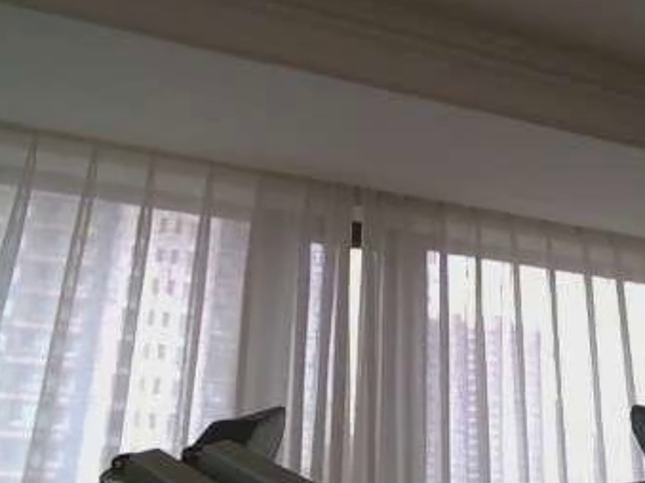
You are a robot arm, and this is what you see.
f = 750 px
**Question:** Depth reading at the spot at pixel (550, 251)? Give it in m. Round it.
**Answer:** ~3.0 m

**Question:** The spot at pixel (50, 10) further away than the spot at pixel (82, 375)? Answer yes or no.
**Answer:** no

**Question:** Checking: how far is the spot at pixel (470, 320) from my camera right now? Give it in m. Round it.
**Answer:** ~2.8 m

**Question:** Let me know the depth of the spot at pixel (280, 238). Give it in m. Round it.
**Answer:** ~2.7 m

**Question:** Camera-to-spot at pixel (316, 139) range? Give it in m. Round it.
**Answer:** ~2.3 m

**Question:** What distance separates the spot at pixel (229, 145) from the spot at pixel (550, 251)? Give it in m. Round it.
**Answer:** ~1.4 m

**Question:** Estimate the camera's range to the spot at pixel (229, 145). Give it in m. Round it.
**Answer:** ~2.4 m

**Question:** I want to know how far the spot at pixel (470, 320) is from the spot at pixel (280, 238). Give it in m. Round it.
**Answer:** ~0.8 m

